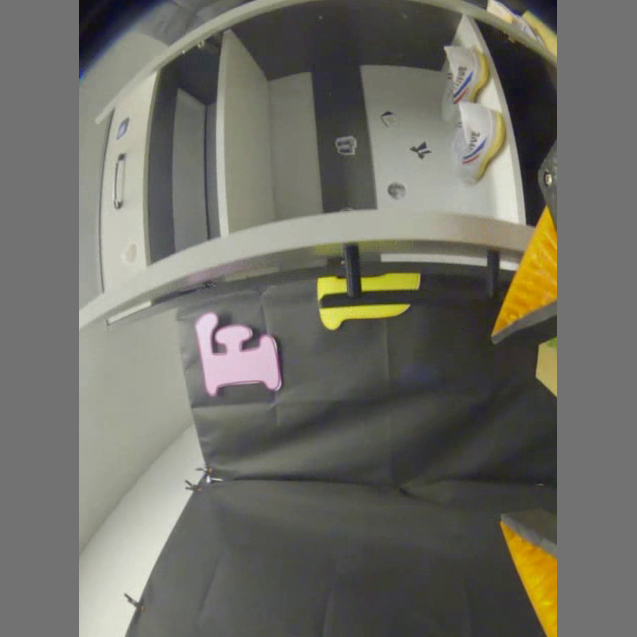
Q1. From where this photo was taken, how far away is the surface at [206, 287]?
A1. 0.495 m

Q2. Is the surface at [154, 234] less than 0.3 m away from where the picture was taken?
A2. nope

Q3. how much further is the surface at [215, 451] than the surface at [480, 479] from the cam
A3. 0.290 m

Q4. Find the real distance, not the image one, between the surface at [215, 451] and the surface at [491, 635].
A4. 1.222 m

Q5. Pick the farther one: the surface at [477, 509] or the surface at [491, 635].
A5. the surface at [477, 509]

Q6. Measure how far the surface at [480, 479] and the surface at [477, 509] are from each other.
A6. 0.154 m

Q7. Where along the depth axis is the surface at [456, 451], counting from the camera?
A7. 0.890 m

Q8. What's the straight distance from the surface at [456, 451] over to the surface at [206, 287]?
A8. 0.933 m

